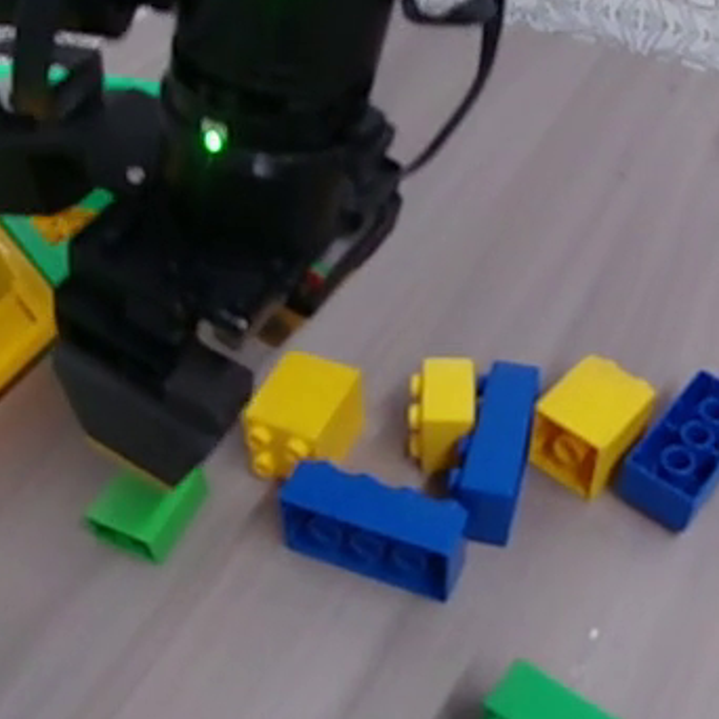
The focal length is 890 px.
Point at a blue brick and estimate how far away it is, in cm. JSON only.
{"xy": [373, 528], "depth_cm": 29.2}
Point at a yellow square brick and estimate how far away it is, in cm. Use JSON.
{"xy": [303, 415], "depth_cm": 33.0}
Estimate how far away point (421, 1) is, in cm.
72.7
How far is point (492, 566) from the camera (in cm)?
31.2
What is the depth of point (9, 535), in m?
0.341
